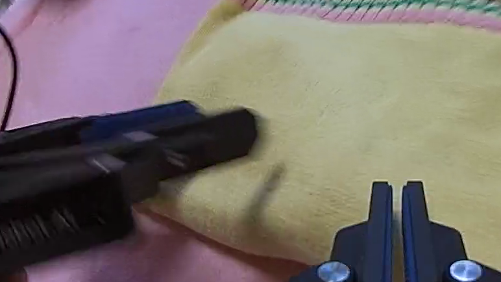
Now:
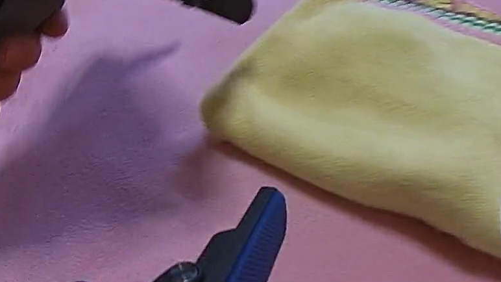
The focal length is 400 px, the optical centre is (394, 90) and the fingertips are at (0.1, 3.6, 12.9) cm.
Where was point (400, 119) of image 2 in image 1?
[299, 148]
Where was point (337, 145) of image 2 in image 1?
[235, 197]
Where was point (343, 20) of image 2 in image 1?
[231, 43]
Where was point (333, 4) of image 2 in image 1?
[223, 26]
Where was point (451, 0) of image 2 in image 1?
out of view
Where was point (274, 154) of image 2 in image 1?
[196, 225]
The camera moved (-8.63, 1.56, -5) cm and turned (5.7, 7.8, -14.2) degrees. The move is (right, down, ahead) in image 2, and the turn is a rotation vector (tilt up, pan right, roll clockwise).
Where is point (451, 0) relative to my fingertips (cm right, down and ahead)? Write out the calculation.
In image 1: out of view, so can't triangulate
Depth ≈ 32.1 cm
Right of the camera ≈ 4.7 cm
Down from the camera ≈ -7.4 cm
Offset = (right, down, depth) - fingertips = (4.7, -7.4, 32.1) - (0.1, 3.6, 12.9) = (4.6, -11.0, 19.2) cm
Between the fingers? no
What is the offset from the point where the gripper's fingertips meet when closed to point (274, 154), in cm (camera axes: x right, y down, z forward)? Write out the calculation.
In image 1: (196, 225)
Lens distortion: too large to triangulate
Depth ≈ 21.2 cm
Right of the camera ≈ -6.6 cm
Down from the camera ≈ 3.6 cm
Offset = (right, down, depth) - fingertips = (-6.6, 3.6, 21.2) - (0.1, 3.6, 12.9) = (-6.7, 0.0, 8.3) cm
Between the fingers? no
